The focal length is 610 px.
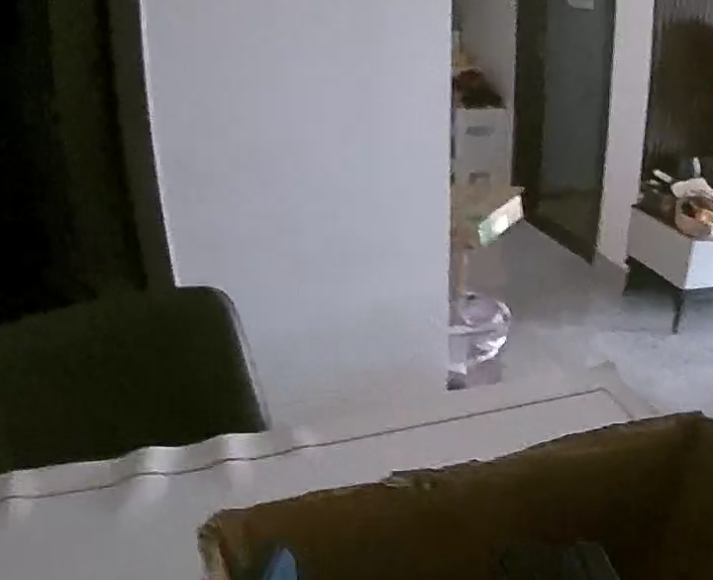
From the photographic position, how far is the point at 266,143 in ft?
3.849

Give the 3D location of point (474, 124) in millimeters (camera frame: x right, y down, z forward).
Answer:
(639, -947, 3313)

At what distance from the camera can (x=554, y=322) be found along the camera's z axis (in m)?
2.225

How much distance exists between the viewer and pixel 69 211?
1316mm

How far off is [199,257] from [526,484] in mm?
1081

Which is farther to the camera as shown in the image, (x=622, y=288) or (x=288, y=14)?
(x=622, y=288)

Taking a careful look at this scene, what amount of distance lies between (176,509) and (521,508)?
290mm

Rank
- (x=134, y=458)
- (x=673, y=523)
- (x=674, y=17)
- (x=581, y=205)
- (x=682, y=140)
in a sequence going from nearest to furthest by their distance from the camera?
(x=673, y=523) → (x=134, y=458) → (x=674, y=17) → (x=682, y=140) → (x=581, y=205)

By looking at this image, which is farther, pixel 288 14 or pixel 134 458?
pixel 288 14

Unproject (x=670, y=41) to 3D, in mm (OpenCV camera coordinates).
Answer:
(1169, -1029, 2019)

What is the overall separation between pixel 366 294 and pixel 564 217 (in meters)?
2.001

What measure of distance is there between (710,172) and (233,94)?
1.951 m

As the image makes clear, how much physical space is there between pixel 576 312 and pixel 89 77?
74.90 inches

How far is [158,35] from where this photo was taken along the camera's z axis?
40.83 inches

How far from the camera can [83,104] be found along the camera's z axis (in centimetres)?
118.8

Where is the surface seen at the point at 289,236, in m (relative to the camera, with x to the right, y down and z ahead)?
(-0.139, -0.113, 1.263)

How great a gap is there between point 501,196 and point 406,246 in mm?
770

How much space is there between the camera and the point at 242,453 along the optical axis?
1.584ft

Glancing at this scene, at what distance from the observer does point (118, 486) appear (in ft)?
1.500

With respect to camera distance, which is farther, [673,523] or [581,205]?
[581,205]

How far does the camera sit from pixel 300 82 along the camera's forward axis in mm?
1142

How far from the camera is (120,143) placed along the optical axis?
113.5cm

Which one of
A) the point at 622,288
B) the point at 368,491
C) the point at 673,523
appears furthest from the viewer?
the point at 622,288
